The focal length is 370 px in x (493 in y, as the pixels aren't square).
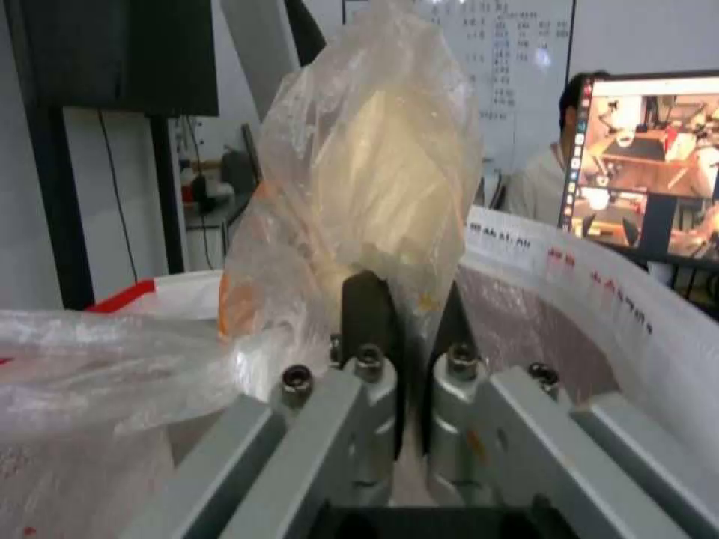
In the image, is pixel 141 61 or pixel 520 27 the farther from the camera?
pixel 520 27

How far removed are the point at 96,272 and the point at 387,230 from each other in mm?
1077

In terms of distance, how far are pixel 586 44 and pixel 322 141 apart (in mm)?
3066

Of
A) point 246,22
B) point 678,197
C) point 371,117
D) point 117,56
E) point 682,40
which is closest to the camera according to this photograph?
point 371,117

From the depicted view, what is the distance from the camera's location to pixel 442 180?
0.12 meters

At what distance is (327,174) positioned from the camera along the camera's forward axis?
0.14 metres

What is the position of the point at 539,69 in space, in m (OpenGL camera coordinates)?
(1.270, 1.045, -2.532)

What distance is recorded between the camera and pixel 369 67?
138mm

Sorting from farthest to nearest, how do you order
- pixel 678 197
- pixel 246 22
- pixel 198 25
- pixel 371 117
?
1. pixel 246 22
2. pixel 198 25
3. pixel 678 197
4. pixel 371 117

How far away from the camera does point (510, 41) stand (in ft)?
8.06

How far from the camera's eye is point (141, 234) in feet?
3.83

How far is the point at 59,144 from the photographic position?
2.263ft

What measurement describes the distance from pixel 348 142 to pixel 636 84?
3.813 feet

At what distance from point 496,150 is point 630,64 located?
974mm

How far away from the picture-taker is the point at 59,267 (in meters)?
0.74

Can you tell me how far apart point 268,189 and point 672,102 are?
3.875 feet

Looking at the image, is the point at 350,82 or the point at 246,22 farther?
the point at 246,22

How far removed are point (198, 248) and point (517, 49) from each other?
2248 mm

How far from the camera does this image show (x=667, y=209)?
941mm

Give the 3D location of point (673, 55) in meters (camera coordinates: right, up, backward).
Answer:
(2.108, 1.073, -2.411)

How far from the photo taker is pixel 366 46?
0.466ft

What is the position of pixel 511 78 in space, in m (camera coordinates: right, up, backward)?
(1.076, 0.998, -2.536)

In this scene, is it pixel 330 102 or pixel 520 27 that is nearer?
pixel 330 102
